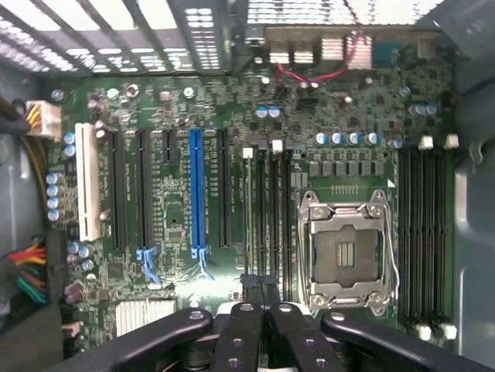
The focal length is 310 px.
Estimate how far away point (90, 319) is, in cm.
23.9
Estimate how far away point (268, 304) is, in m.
0.120
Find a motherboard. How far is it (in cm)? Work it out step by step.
Pixel: (195, 185)
Endpoints: (48, 214), (451, 184)
Size in pixels = sqrt((451 - 48)^2 + (214 - 184)^2) = 404 px
True size ≈ 31.6 cm
Depth = focal length * true size / size in pixels = 310 * 31.6 / 404 = 24.2 cm
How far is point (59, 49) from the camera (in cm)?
18.5
